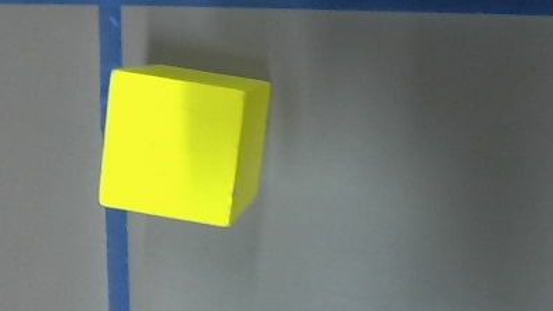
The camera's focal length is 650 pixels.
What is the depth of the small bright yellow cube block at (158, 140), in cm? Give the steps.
True span ≈ 6.2 cm
Edges: (104, 133), (260, 155)
Apparent span = √((260 − 104)² + (155 − 133)²) = 158 px
Distance from the camera = focal length × true span ÷ apparent span = 650 × 6.2 ÷ 158 = 25.5 cm
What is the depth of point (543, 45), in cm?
27.5
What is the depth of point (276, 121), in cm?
28.5
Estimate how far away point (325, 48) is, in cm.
28.0
